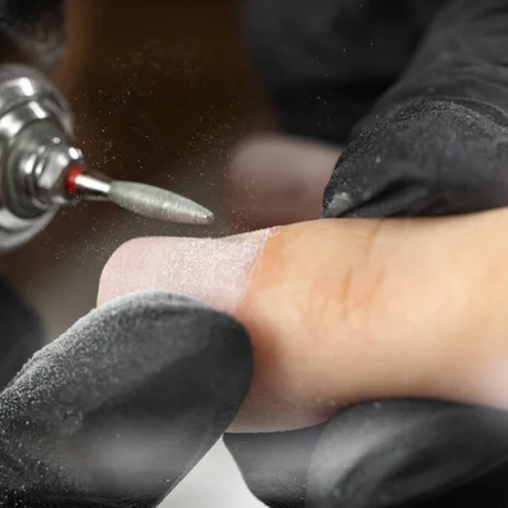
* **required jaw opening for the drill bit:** 4 millimetres
